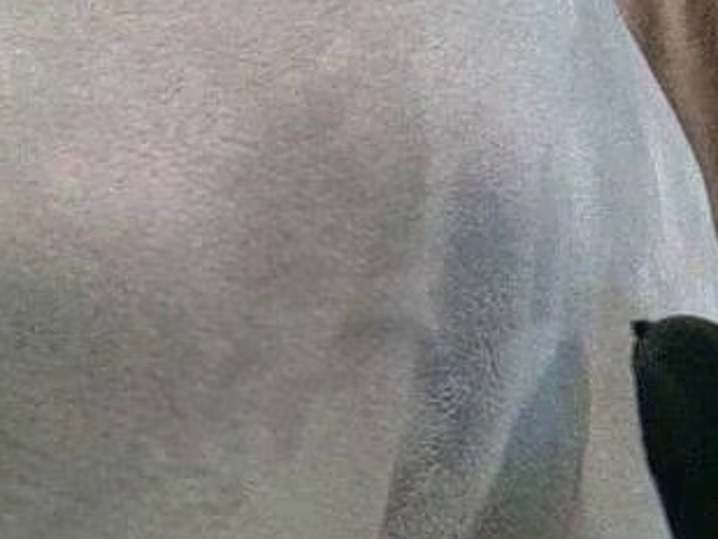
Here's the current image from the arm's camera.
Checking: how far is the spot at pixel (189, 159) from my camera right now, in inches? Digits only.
3.3
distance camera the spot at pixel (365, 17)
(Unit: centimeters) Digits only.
9.5
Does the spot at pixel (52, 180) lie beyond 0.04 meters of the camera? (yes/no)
Yes
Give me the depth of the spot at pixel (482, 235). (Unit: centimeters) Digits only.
9.9
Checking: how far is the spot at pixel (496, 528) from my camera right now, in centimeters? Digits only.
10.0
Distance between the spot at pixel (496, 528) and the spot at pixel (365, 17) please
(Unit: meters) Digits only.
0.054
